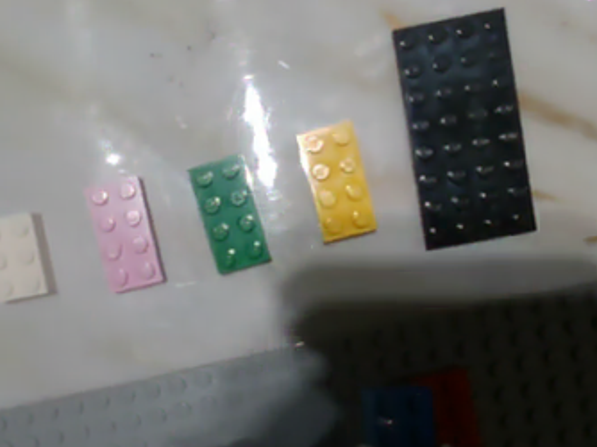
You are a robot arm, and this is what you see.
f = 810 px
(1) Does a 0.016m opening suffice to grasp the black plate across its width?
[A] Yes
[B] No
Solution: B
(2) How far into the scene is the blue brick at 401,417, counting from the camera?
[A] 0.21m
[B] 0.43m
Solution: A
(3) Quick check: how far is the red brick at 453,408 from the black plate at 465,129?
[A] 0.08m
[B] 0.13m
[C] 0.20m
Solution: A
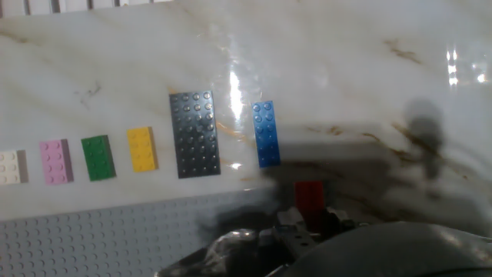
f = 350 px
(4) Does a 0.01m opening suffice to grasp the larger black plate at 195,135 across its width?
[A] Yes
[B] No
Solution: B
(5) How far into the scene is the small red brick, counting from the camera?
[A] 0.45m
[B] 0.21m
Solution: B
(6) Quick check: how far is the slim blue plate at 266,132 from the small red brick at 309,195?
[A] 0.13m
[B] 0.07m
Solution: B
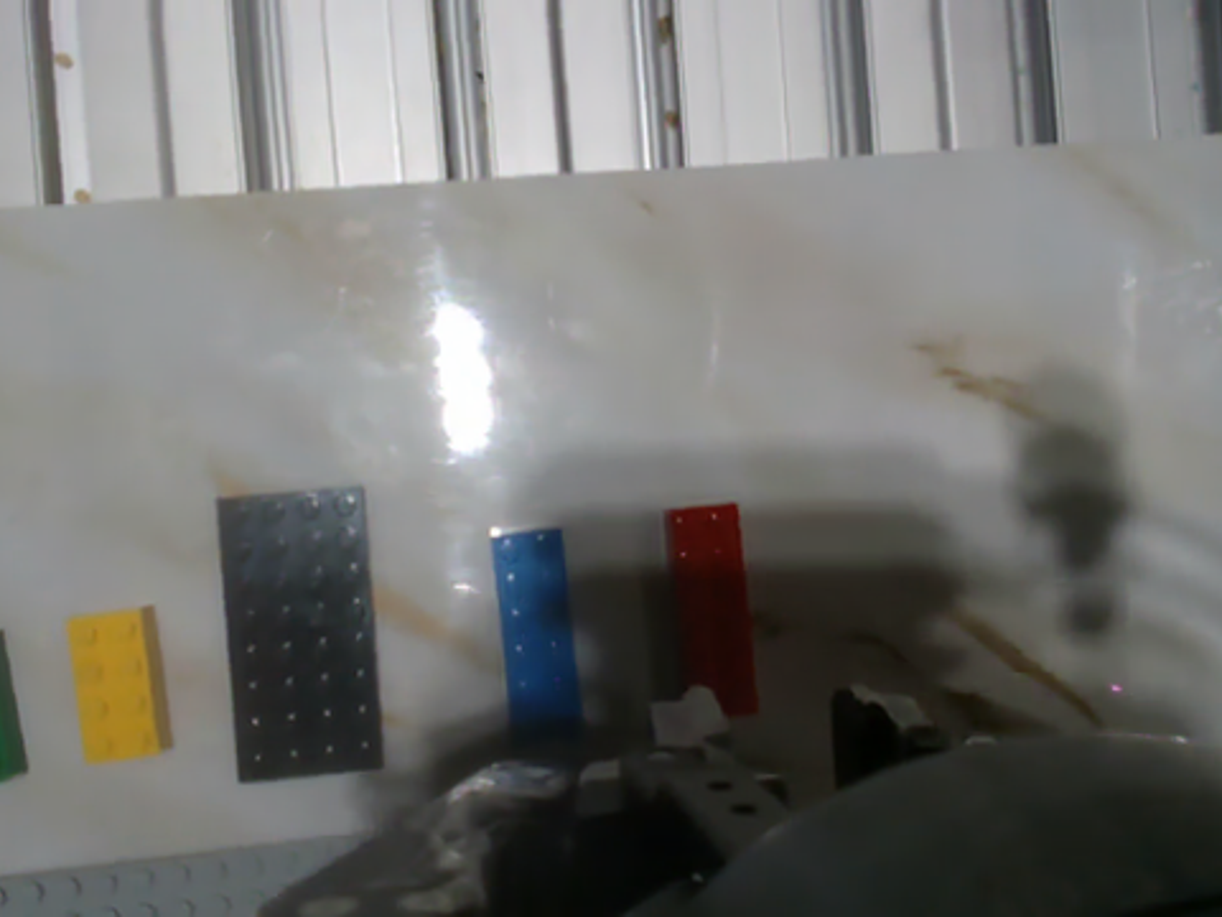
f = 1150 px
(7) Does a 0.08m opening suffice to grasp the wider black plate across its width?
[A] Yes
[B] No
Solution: A
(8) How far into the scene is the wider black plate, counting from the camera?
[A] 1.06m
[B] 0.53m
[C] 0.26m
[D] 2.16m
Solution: C
